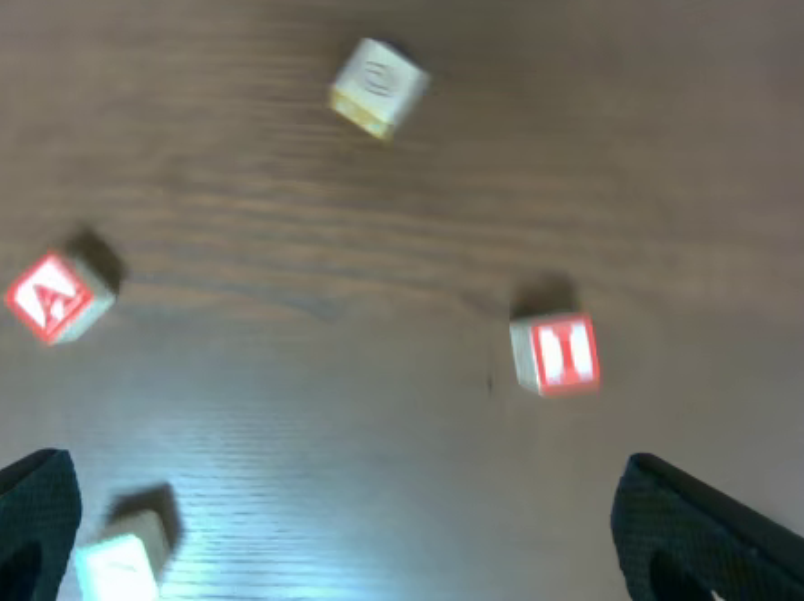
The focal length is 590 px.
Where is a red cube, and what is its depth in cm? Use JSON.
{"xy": [60, 296], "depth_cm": 26.1}
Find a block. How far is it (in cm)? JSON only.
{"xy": [378, 87], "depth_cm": 27.4}
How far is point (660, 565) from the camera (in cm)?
8.2
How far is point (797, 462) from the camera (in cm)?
30.6
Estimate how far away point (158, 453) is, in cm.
29.1
